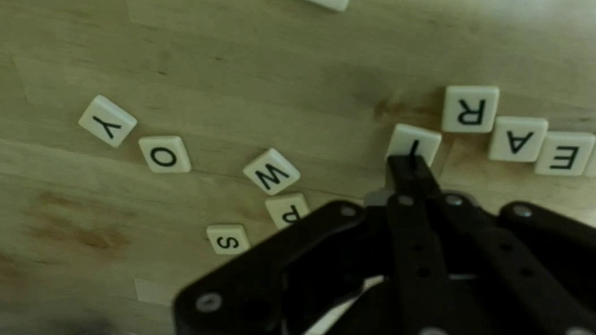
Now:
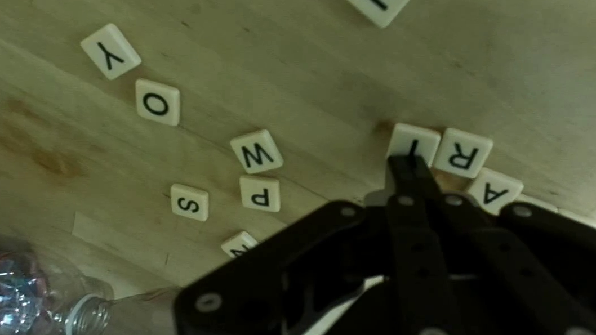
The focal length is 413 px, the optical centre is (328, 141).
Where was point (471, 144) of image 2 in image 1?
[477, 97]
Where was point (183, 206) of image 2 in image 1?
[224, 244]
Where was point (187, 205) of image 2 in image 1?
[227, 242]
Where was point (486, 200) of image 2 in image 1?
[514, 149]
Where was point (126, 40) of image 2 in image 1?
[117, 106]
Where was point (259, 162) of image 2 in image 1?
[276, 181]
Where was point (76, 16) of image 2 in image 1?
[66, 99]
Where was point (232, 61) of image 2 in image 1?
[216, 93]
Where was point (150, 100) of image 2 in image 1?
[157, 155]
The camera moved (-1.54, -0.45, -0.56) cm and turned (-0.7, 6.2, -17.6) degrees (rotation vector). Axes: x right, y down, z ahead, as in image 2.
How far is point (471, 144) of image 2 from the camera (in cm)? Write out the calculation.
In image 1: (477, 97)
Lens distortion: small
Without the rotation = (477, 97) rotated by (0.7, -6.2, 17.6) degrees = (436, 132)
Parallax in x = 436 - 471 = -35 px
Pixels from centre = 436 - 328 = 108 px
Depth = (focal length * move right - pixels from centre * move ahead) / parallax = (413 * (-1.54) - 108 * (-0.56)) / (-35) = (-636.02 - (-60.48)) / (-35) = -575.54 / (-35) = 16.4 cm
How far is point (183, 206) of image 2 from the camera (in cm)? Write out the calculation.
In image 1: (224, 244)
Lens distortion: small
Without the rotation = (224, 244) rotated by (0.7, -6.2, 17.6) degrees = (149, 198)
Parallax in x = 149 - 183 = -34 px
Pixels from centre = 149 - 328 = -179 px
Depth = (focal length * move right - pixels from centre * move ahead) / parallax = (413 * (-1.54) - (-179) * (-0.56)) / (-34) = (-636.02 - 100.24) / (-34) = -736.26 / (-34) = 21.7 cm
